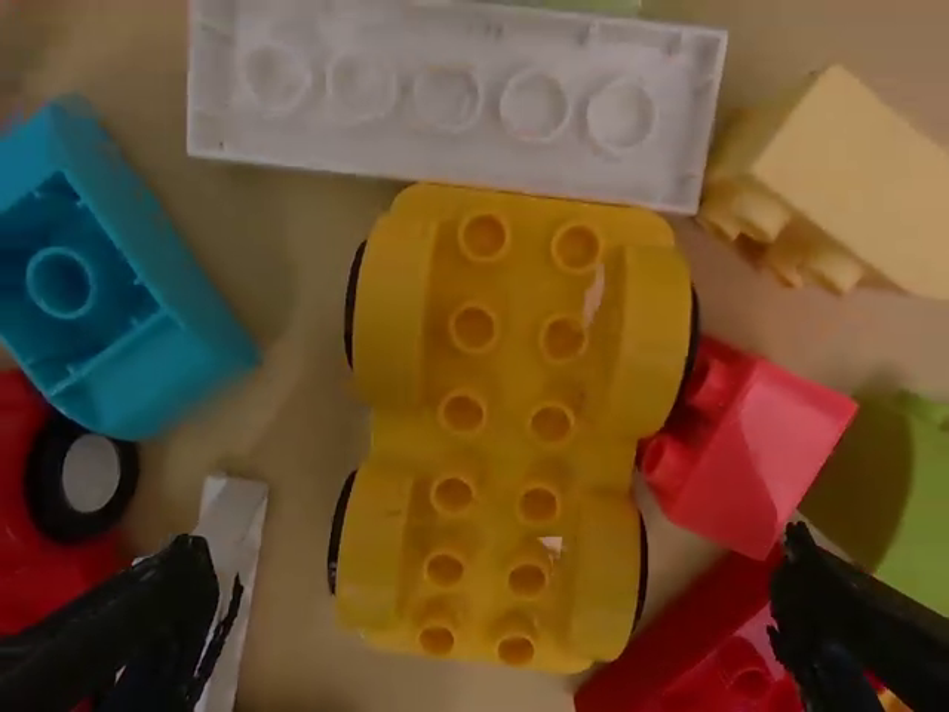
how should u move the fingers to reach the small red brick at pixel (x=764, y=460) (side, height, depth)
50 mm right, 11 mm up, 15 mm forward.
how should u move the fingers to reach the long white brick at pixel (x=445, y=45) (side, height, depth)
8 mm left, 78 mm up, 50 mm forward.
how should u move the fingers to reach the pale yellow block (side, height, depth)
58 mm right, 58 mm up, 26 mm forward.
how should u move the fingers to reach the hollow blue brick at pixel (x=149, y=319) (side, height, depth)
64 mm left, 32 mm up, 30 mm forward.
